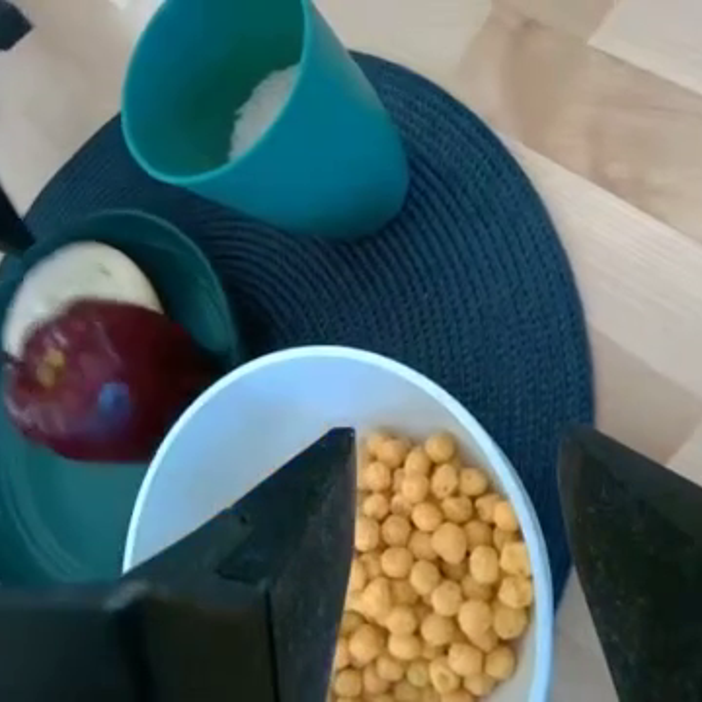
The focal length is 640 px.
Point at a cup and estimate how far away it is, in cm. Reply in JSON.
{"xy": [316, 178], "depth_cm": 22.0}
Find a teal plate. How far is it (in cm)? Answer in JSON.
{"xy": [43, 506], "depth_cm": 35.2}
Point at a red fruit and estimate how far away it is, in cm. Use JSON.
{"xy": [110, 371], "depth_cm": 24.7}
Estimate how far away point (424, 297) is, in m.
0.272
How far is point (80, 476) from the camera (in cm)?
34.3
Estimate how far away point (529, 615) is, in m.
0.206
